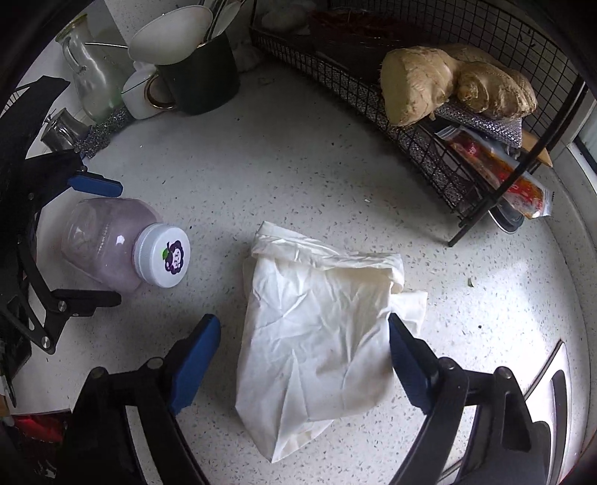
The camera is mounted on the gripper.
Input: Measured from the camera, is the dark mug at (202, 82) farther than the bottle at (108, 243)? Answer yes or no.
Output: yes
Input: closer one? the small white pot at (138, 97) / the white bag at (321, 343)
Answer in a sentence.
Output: The white bag is closer.
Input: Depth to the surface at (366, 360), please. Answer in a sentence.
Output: The surface at (366, 360) sits about 8.1 cm away.
